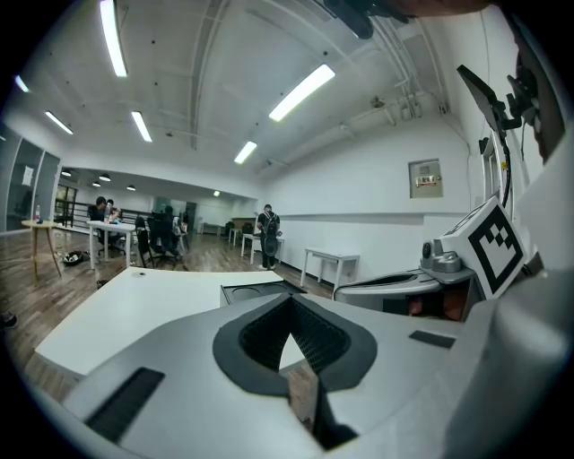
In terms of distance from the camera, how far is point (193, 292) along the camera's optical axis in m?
0.41

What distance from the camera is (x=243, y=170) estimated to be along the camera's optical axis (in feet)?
14.77

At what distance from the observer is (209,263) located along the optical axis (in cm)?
286.9

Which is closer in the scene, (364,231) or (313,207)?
(364,231)

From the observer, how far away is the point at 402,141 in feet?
5.12

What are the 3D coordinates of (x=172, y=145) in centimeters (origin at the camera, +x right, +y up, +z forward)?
(-350.2, 249.2, 297.9)

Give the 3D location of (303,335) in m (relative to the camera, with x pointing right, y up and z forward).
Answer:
(0.010, -0.077, 0.082)

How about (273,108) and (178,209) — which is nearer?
(273,108)

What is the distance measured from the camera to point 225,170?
4172mm

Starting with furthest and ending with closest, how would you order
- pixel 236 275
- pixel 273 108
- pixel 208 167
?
pixel 208 167, pixel 273 108, pixel 236 275

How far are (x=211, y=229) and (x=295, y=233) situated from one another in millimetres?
3904

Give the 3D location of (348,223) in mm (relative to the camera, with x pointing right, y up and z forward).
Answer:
(1080, 81, 2356)

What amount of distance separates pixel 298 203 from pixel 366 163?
1842mm

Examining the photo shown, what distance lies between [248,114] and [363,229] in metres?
3.21

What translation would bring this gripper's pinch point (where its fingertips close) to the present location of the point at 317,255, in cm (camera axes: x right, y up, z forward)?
(47.3, -39.5, 209.7)

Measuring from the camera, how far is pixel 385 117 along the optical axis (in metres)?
1.67

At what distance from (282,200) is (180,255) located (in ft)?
9.81

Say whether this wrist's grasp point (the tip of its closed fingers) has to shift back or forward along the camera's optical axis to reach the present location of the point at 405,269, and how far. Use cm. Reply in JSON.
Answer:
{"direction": "forward", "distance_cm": 141.3}

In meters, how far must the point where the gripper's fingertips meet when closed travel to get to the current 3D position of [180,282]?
0.59

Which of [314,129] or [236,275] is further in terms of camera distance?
[314,129]

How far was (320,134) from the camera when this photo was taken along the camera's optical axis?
2552 millimetres

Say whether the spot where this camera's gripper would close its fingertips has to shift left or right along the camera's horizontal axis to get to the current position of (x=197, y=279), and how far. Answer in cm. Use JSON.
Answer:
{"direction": "left", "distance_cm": 41.8}

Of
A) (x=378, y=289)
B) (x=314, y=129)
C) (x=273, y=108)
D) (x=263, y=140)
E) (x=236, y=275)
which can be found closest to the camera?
(x=378, y=289)

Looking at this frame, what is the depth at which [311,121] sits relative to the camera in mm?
2392

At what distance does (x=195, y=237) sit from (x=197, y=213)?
955 millimetres

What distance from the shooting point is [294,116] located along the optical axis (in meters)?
2.33

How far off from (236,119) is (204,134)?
1.23 meters
